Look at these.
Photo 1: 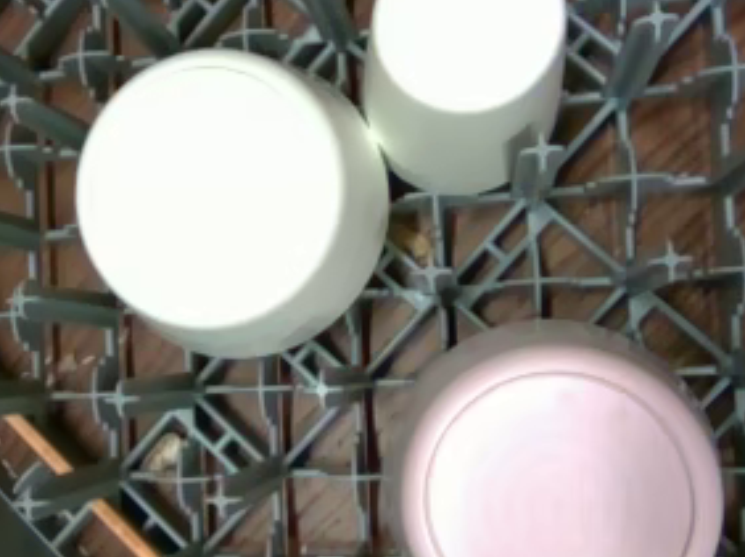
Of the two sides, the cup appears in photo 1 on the left.
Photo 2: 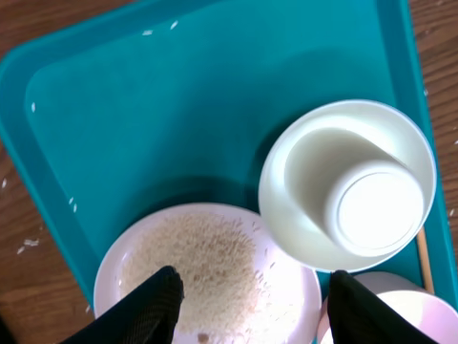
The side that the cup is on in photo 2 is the right.
